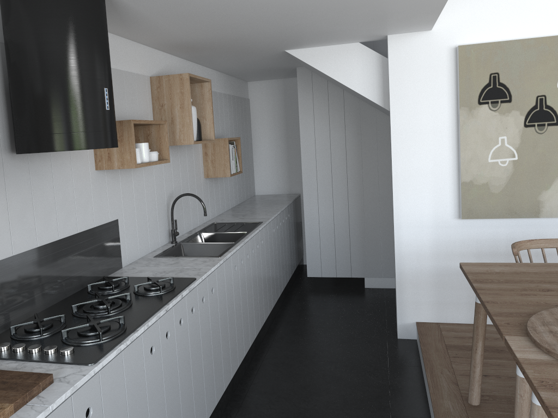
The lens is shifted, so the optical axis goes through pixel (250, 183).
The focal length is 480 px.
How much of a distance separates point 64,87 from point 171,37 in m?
1.37

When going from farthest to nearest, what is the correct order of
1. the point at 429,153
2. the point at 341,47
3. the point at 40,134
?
the point at 341,47
the point at 429,153
the point at 40,134

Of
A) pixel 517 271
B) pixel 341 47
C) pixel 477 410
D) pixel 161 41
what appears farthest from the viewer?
pixel 341 47

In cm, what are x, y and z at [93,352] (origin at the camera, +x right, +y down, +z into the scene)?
(-56, 60, 171)

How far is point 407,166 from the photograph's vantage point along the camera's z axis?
3.56 metres

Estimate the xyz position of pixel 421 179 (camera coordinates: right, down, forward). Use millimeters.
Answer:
(1253, -25, 3543)

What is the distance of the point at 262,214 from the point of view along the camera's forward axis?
4.50m

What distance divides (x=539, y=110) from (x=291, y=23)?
1.80m

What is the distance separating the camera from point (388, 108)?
3703 millimetres

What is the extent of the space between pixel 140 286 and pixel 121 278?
139 millimetres

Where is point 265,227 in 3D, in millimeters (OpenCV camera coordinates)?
(122, 370, 4047)

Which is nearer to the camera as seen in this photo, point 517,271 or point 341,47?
point 517,271

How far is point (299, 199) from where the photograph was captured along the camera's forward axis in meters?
5.83

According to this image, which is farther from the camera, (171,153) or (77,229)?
(171,153)

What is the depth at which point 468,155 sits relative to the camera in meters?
3.39

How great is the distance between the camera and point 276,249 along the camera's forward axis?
14.5 ft

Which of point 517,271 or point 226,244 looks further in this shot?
point 226,244

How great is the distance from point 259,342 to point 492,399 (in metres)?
1.69

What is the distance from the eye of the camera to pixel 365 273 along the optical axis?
194 inches

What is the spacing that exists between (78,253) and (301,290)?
9.77 feet

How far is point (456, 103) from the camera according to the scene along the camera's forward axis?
3.43 metres

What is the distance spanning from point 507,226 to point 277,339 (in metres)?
1.91

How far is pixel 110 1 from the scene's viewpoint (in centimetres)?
224
